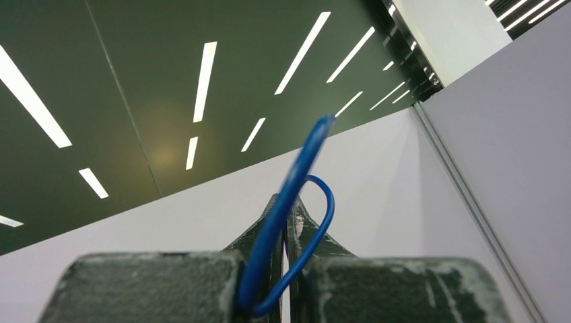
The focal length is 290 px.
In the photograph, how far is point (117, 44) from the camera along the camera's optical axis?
0.864 metres

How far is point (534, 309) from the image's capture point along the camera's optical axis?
0.852 metres

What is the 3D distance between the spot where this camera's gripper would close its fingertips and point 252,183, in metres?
0.588

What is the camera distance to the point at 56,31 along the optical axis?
795 mm

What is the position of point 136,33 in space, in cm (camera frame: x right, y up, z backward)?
(-47.5, 39.8, -89.2)

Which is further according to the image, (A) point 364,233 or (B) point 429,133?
(B) point 429,133

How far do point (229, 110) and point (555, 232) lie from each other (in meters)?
0.985

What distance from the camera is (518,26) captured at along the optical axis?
2094mm

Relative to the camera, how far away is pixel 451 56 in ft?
4.572

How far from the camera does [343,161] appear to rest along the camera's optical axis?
83.1cm

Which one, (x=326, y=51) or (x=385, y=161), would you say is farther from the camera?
(x=326, y=51)

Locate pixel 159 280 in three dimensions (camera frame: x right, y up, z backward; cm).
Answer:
(-1.4, -1.3, -3.2)

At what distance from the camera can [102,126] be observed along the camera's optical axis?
0.804 meters

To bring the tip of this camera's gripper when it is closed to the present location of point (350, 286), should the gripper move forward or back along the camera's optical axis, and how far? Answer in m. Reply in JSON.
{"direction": "back", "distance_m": 0.118}

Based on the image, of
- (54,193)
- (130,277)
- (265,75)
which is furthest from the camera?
(265,75)

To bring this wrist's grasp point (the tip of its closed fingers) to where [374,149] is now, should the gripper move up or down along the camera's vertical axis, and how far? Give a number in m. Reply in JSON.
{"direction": "up", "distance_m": 0.057}

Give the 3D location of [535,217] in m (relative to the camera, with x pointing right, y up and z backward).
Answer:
(0.667, -0.148, -0.783)

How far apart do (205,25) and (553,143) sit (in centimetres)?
105.7

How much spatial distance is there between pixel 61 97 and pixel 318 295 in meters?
0.977

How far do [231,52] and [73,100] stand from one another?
0.493 meters

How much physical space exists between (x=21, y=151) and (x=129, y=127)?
0.252 metres

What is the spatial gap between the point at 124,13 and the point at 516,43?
1.091 meters

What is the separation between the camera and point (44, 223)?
74.8cm

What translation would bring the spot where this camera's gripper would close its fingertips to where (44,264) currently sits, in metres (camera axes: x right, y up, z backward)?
(-0.467, -0.177, -0.402)

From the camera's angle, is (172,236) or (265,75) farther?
(265,75)

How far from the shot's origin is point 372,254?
76.1 cm

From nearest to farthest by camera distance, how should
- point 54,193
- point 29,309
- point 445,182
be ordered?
1. point 29,309
2. point 54,193
3. point 445,182
